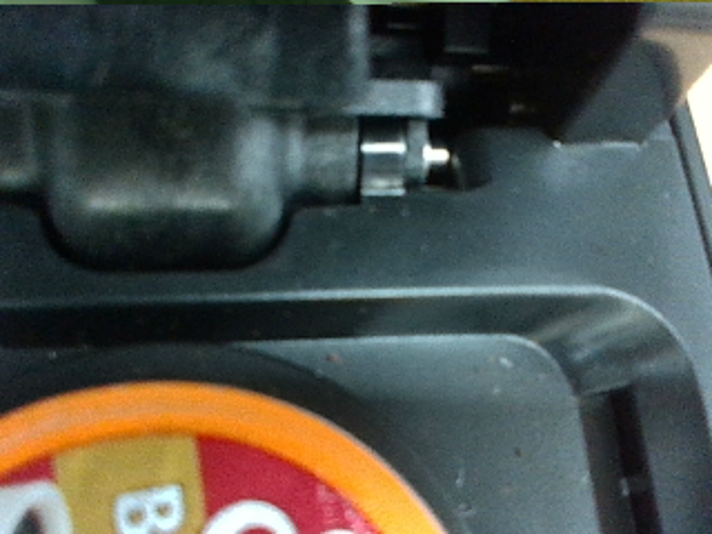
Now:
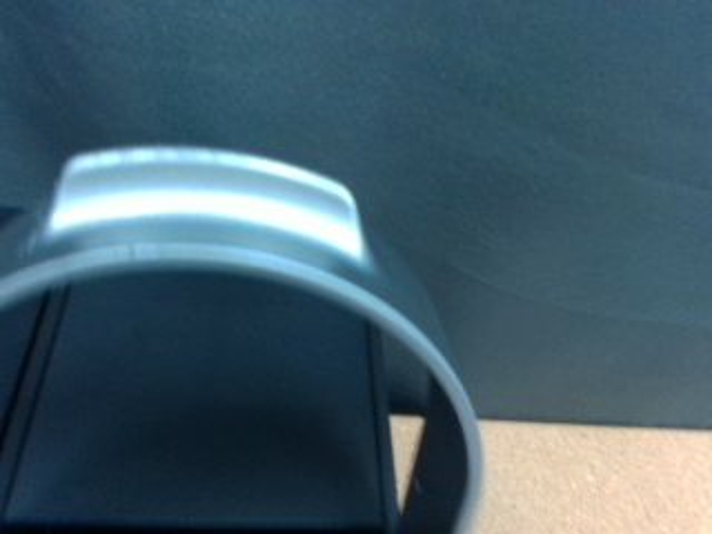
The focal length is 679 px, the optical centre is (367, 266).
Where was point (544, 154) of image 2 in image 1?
out of view
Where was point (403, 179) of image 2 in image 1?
out of view
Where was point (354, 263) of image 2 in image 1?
moved
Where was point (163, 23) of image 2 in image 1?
out of view
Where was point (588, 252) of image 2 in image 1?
out of view
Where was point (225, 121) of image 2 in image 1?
out of view
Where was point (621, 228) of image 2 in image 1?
out of view
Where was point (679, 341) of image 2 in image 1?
out of view
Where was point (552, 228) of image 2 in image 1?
out of view
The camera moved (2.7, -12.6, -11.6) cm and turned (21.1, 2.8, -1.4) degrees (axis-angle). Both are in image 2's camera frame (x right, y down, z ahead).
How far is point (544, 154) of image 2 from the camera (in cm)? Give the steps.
Match in image 1: out of view, so can't triangulate
Estimated depth ≈ 36.5 cm
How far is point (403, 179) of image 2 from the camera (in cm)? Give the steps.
Match in image 1: out of view, so can't triangulate
Estimated depth ≈ 40.5 cm
